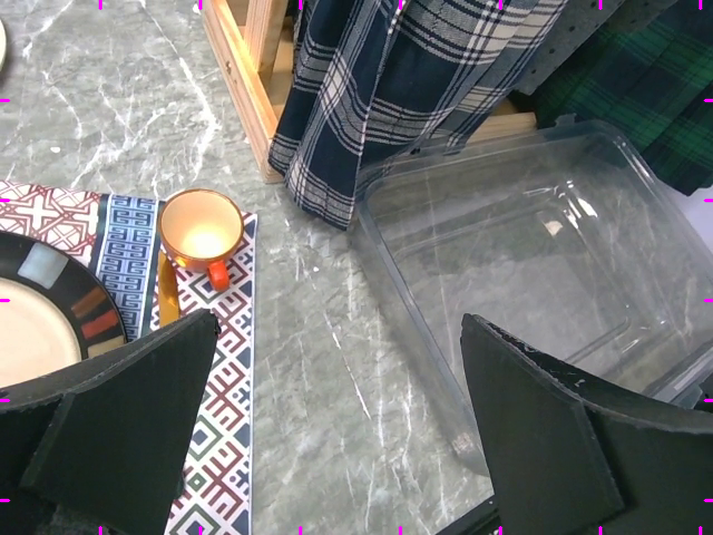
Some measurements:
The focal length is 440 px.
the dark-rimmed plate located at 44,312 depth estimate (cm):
31.8
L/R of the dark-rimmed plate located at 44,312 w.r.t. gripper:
left
